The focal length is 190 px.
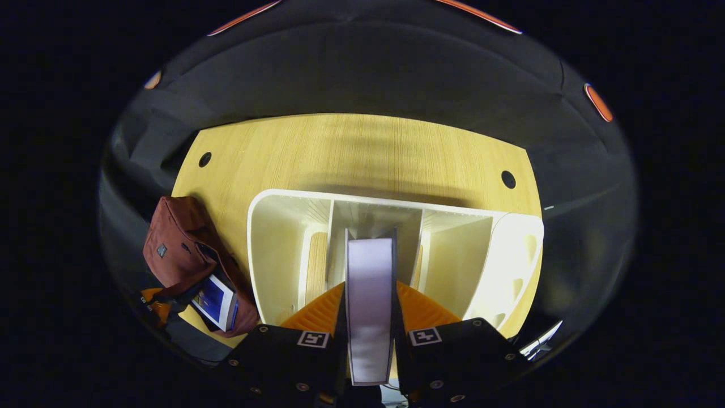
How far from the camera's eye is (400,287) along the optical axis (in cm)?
13.0

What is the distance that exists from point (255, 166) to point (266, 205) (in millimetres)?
260

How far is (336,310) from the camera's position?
0.331 feet

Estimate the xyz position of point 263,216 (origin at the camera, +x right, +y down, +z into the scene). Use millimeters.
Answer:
(-106, 10, 170)

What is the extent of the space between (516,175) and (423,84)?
38.8cm

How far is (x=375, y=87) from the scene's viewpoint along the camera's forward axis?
260 mm

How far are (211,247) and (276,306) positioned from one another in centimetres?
21.7

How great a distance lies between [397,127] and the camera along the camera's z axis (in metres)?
0.39

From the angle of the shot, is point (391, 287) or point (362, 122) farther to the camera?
point (362, 122)

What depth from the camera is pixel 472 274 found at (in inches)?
6.98

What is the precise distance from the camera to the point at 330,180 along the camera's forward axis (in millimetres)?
353

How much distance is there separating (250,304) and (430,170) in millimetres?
493

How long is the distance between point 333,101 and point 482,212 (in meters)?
0.36

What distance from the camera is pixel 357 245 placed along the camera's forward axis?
140mm

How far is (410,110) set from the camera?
341 millimetres

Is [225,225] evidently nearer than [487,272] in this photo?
No

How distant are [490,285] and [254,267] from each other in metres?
0.27

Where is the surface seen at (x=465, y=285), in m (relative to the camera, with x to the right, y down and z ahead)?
(0.128, 0.110, 0.183)

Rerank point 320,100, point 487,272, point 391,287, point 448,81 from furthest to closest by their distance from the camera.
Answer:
point 320,100 → point 448,81 → point 487,272 → point 391,287

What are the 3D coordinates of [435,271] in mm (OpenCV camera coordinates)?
(124, 124, 280)

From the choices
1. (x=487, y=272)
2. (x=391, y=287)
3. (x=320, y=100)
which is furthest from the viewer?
(x=320, y=100)

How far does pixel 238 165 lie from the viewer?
1.166 feet

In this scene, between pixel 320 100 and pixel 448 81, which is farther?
pixel 320 100
